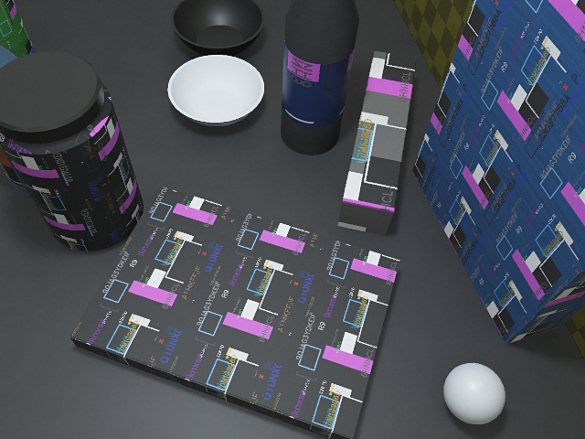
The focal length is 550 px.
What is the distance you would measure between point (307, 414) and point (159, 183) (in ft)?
0.834

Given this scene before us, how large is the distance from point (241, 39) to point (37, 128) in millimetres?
333

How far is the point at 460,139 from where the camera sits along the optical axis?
17.42 inches

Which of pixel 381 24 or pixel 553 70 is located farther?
pixel 381 24

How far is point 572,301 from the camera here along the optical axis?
399mm

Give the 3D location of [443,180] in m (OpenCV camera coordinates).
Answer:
(0.132, -0.034, 0.484)

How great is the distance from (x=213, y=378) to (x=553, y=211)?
25.9 centimetres

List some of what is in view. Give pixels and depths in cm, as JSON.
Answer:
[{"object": "bowl", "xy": [218, 25], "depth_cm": 64.3}, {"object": "book", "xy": [244, 311], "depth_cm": 43.2}, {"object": "box", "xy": [378, 145], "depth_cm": 50.4}, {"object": "ball", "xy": [474, 393], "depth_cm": 38.4}]

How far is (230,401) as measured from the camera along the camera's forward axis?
40.9 centimetres

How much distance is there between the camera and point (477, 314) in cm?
46.2

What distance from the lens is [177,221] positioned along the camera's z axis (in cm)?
47.4

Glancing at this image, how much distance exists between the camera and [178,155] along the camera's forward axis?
53.9cm

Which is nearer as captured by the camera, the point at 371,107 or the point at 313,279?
the point at 313,279

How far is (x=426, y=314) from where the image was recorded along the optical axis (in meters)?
0.460

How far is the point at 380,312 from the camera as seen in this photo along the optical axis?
437 mm

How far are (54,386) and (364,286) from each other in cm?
24.8

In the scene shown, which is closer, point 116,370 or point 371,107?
point 116,370

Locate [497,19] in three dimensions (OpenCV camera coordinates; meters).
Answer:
(0.135, -0.131, 0.364)
